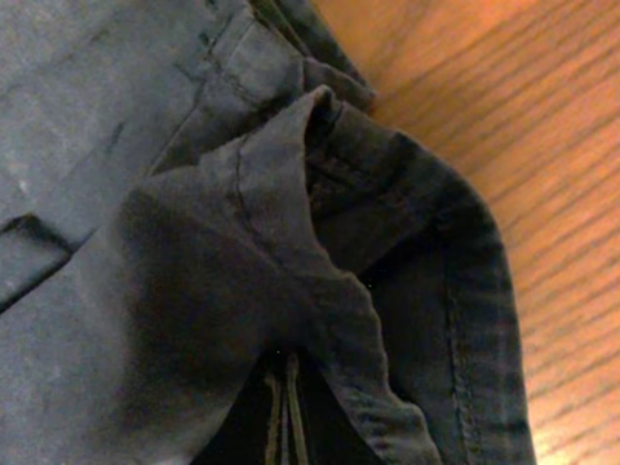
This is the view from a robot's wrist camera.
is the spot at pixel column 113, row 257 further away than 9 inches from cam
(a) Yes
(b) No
(b) No
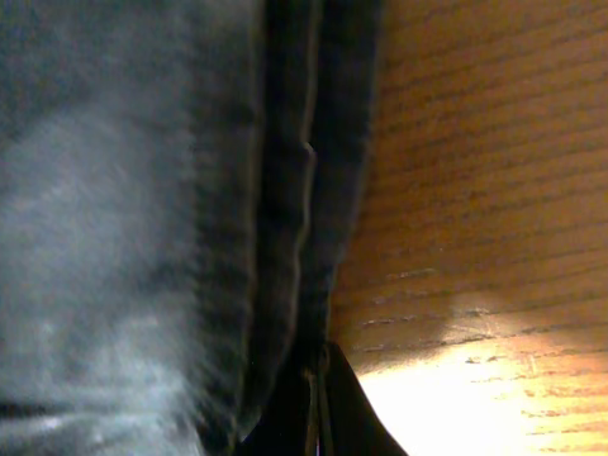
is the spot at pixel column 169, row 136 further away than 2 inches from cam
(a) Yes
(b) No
(a) Yes
